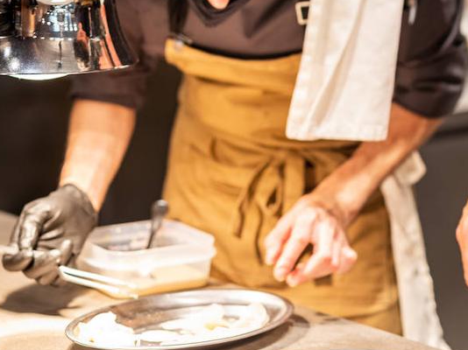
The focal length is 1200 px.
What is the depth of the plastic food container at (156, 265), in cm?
199.4
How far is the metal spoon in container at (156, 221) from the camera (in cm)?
207.4
